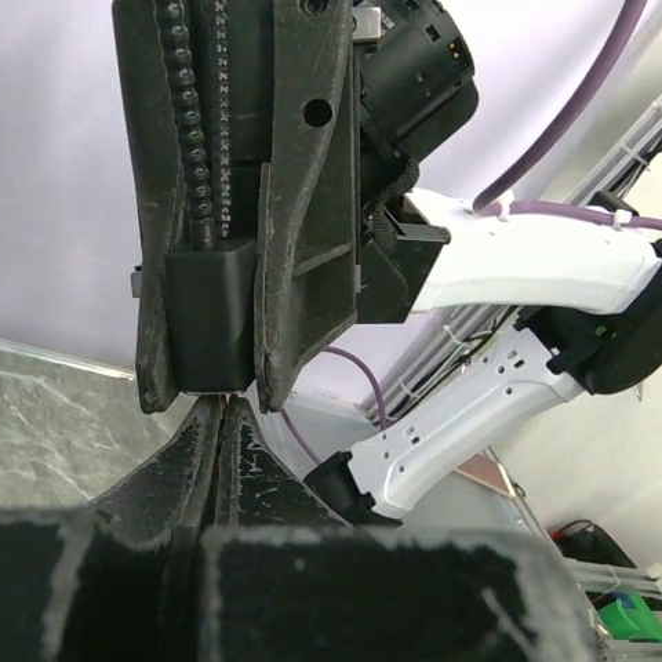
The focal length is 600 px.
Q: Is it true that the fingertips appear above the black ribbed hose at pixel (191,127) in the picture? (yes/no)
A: No.
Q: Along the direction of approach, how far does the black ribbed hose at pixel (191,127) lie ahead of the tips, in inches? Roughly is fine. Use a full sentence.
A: The remaining forward travel before the fingers are even with the black ribbed hose at pixel (191,127) is 1 inch.
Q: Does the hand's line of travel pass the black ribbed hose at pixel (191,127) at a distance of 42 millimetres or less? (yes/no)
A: no
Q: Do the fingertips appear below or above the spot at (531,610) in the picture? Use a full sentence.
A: In the picture, the fingertips are above the spot at (531,610).
